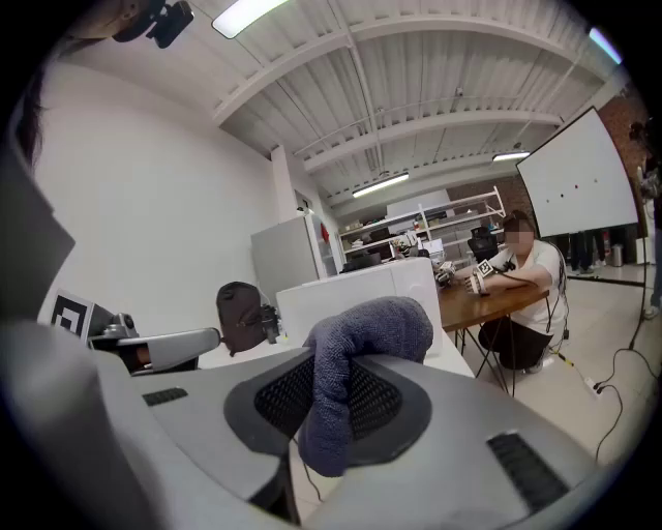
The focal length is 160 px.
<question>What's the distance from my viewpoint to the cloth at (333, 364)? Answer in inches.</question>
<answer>3.4in</answer>
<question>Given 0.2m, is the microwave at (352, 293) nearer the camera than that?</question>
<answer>no</answer>
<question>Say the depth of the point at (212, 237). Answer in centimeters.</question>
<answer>95.5cm</answer>
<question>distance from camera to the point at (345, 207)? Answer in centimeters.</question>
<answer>402.9cm</answer>
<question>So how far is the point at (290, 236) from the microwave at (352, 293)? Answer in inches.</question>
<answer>33.7in</answer>
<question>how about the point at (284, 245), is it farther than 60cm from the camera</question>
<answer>yes</answer>
